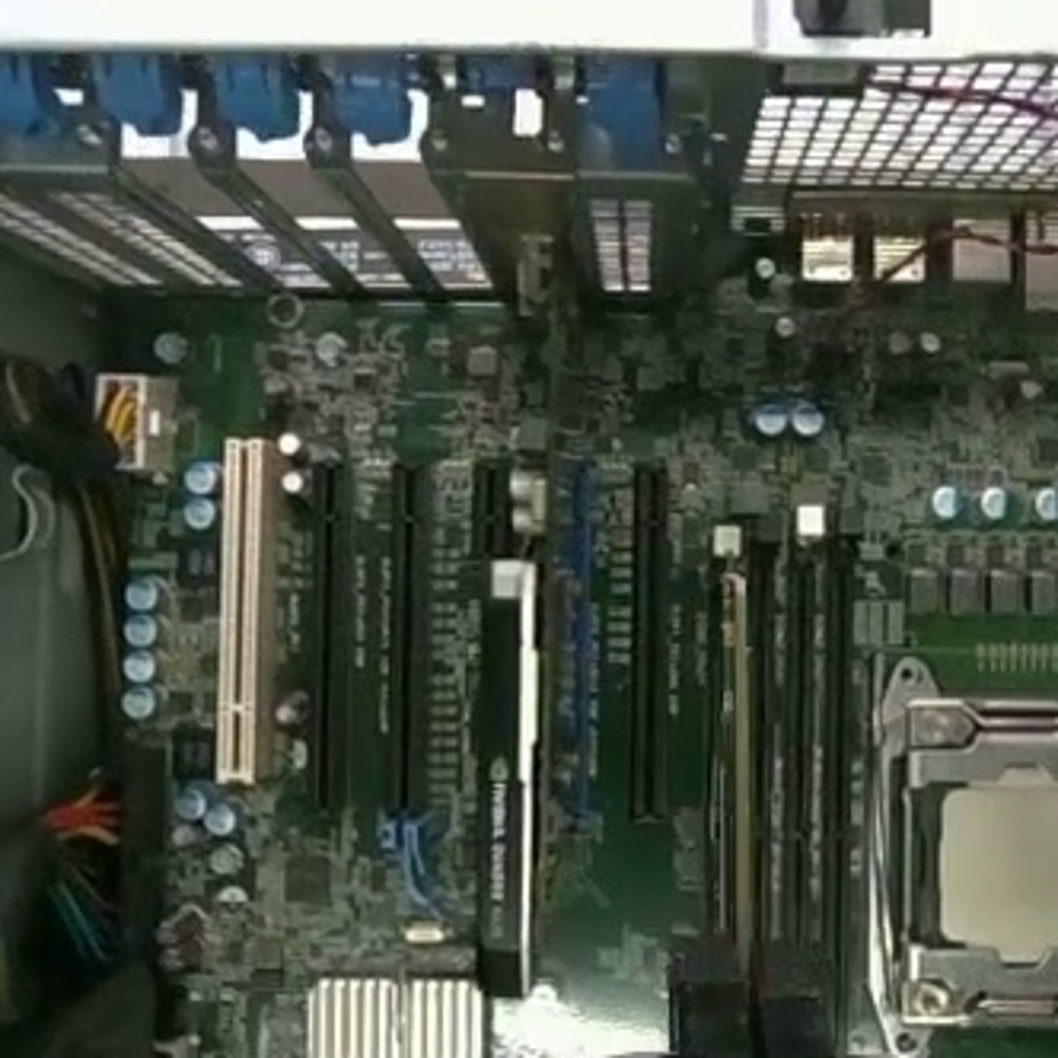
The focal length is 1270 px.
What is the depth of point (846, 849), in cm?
32.5
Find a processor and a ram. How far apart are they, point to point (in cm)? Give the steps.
Processor: at (1027, 865), depth ≈ 31.9 cm
Ram: at (740, 747), depth ≈ 32.3 cm
Difference across the image ≈ 7.8 cm
Depth difference = 32.3 - 31.9 = 0.4 cm
Straight-line distance = √(difference across the image² + depth difference²) = √(7.8² + 0.4²) = 7.8 cm
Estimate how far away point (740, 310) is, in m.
0.331
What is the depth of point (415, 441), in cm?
33.0
